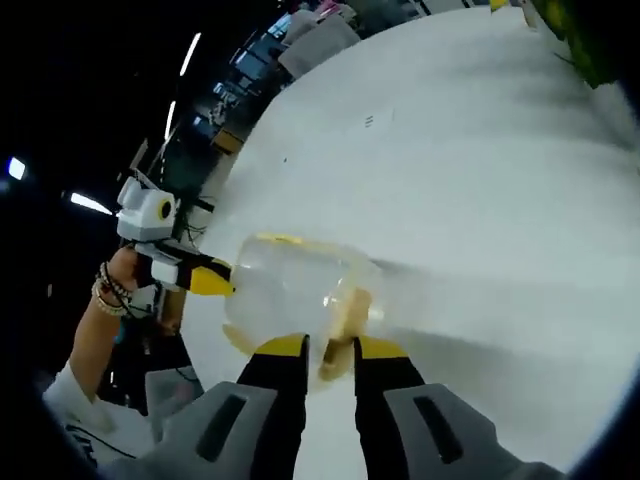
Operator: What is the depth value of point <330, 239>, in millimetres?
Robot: Approx. 256 mm
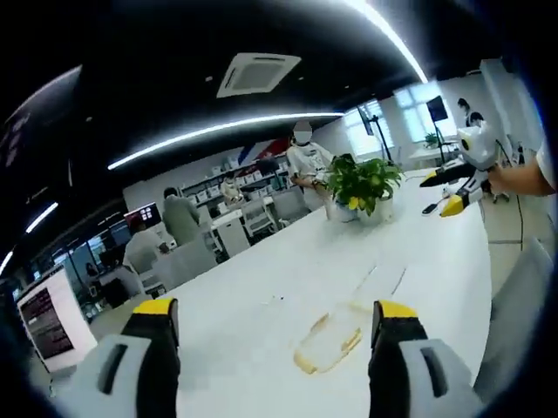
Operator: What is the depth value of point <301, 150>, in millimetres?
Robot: Approx. 1760 mm
